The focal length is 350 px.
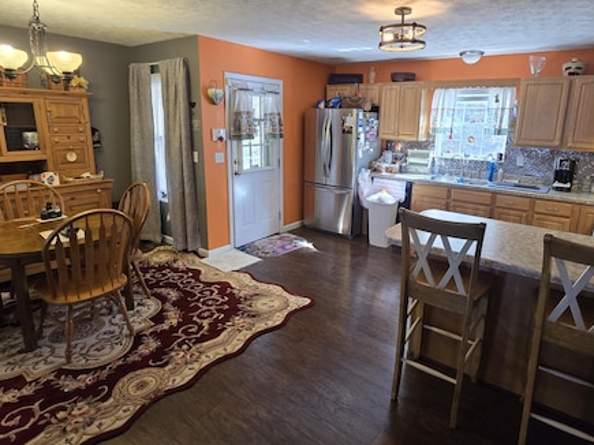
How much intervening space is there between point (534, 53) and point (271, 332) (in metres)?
4.26

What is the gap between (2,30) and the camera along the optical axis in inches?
145

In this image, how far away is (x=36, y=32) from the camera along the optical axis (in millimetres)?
2824

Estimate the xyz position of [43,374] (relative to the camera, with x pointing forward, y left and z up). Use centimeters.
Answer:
(251, 157, -94)

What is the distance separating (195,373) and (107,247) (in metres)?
1.05

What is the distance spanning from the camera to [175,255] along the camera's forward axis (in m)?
4.36

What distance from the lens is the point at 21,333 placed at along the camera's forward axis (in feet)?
9.65

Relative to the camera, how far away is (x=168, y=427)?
2.08m

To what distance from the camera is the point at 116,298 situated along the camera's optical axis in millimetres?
2766

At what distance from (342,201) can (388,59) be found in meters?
2.16

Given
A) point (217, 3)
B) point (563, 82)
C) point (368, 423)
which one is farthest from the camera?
point (563, 82)

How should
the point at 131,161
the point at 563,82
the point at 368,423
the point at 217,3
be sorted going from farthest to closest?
1. the point at 131,161
2. the point at 563,82
3. the point at 217,3
4. the point at 368,423

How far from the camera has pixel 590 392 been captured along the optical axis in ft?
5.98

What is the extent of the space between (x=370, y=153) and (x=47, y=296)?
12.7ft

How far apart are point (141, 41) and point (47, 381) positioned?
142 inches

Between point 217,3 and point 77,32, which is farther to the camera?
point 77,32

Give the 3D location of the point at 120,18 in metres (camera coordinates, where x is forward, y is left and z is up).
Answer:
(3.17, 1.54, 1.83)

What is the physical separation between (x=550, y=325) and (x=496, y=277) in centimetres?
51

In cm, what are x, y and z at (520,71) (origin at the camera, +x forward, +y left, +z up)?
(388, -277, 186)

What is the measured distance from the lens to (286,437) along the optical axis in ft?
6.47

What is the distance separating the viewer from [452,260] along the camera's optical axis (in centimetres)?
177

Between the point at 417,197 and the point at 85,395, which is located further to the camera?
the point at 417,197

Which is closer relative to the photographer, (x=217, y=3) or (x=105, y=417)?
(x=105, y=417)
